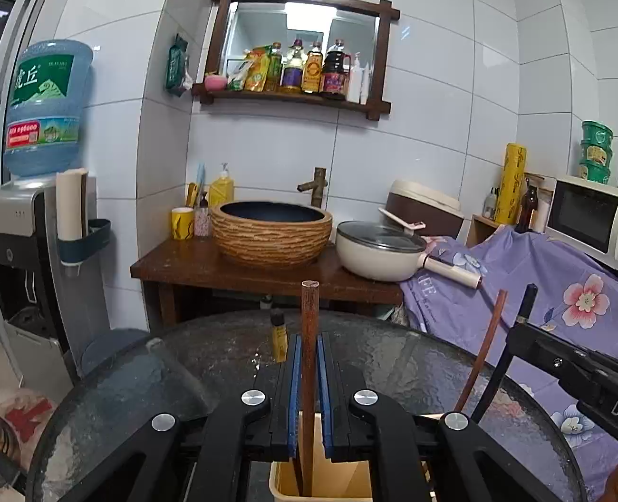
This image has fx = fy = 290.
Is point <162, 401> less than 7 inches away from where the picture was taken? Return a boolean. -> false
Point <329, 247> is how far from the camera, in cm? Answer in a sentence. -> The camera sees point <329, 247> at a depth of 108.5 centimeters.
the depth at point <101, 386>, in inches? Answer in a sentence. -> Seen from the camera, point <101, 386> lies at a depth of 12.5 inches.
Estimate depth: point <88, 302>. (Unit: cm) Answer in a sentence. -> Seen from the camera, point <88, 302> lies at a depth of 72.2 centimeters.
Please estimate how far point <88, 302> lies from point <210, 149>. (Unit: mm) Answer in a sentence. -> As the crow flies, point <88, 302> to point <210, 149> is 740 millimeters.
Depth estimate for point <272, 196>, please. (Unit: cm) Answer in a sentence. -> From where the picture was taken, point <272, 196> is about 115.6 centimeters away.
